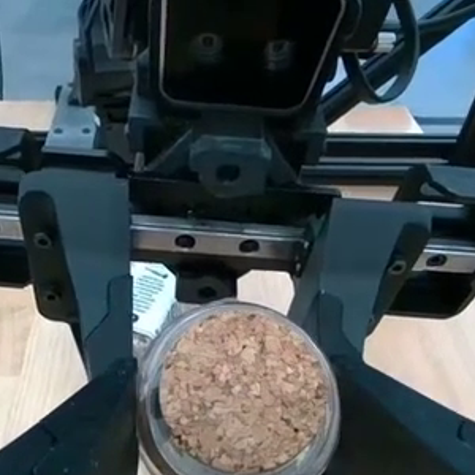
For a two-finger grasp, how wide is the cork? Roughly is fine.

29 mm

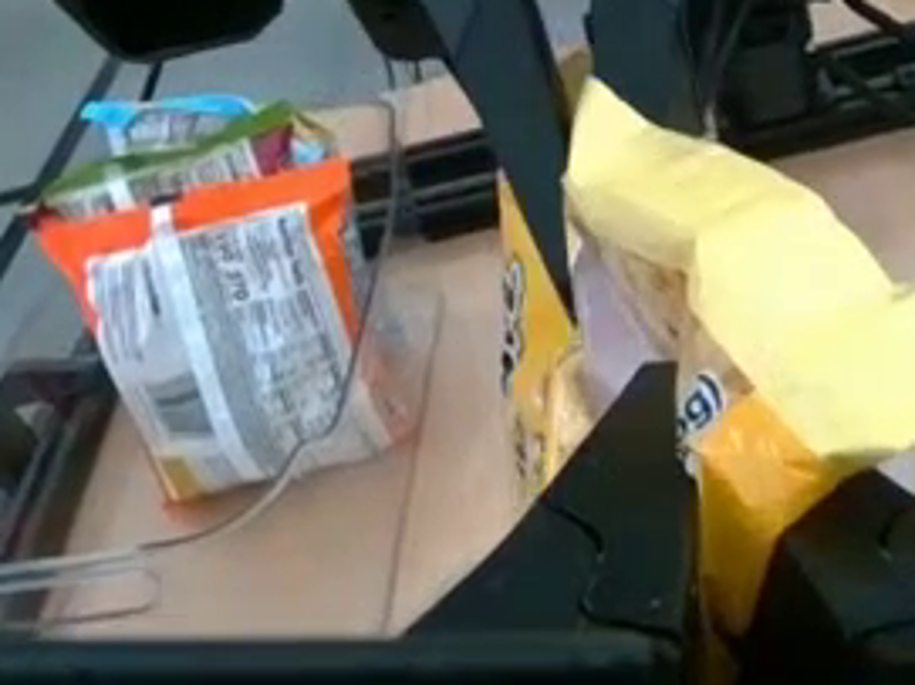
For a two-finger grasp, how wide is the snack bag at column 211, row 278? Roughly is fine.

99 mm

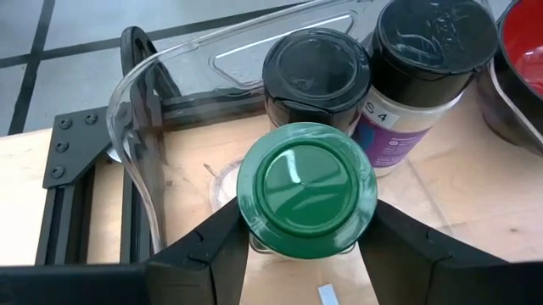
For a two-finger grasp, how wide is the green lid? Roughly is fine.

42 mm

